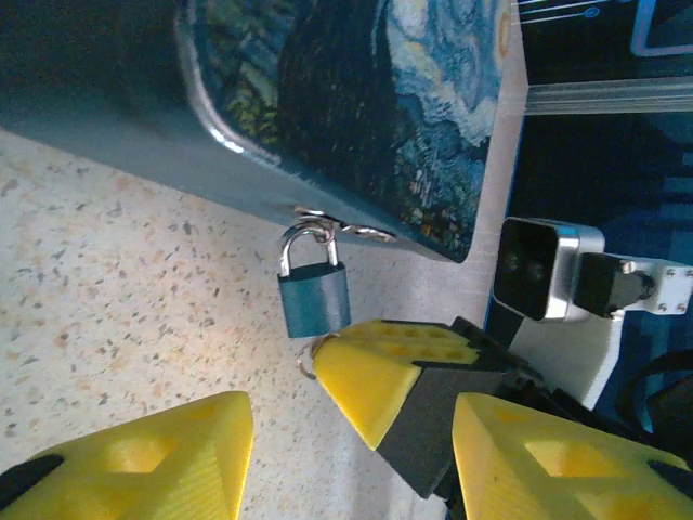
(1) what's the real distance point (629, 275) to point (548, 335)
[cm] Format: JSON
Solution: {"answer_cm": 4.3}
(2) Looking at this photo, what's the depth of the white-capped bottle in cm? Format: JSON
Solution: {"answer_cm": null}
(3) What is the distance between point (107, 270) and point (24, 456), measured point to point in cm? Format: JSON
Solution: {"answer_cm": 5.4}
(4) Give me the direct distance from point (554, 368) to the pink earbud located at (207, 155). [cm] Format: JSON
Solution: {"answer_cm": null}
